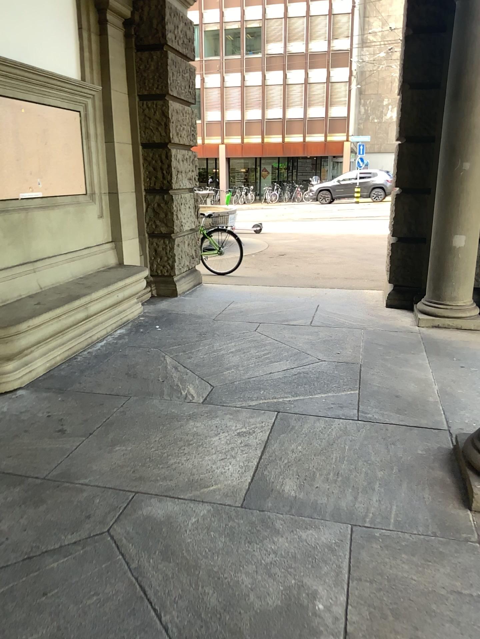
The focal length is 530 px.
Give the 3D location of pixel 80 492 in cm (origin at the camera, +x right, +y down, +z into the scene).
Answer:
(-74, 83, 247)

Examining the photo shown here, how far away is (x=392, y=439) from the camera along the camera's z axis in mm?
2957

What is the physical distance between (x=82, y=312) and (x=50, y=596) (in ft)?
9.11

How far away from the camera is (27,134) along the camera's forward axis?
168 inches

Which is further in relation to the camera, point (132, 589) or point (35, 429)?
point (35, 429)

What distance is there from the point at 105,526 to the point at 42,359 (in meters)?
1.99

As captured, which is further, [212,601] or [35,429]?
[35,429]

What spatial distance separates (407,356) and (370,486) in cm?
194

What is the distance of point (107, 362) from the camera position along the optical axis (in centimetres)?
413

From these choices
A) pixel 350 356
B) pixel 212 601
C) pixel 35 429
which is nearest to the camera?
pixel 212 601

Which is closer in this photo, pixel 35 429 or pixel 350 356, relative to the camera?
pixel 35 429

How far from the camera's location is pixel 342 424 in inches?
124

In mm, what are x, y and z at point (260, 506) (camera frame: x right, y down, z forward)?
(93, 865, 2369)

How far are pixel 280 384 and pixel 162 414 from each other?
89 centimetres

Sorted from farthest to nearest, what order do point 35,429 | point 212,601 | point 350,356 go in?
1. point 350,356
2. point 35,429
3. point 212,601

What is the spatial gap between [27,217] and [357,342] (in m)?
2.93

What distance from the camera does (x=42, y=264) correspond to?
4445 millimetres

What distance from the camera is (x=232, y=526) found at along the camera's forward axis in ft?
7.34

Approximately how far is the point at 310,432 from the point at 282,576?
1.15 m

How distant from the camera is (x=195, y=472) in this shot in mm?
2637

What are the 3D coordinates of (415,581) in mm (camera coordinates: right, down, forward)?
(641, 982, 1941)

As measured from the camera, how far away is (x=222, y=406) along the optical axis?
11.0ft

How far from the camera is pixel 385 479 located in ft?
8.44
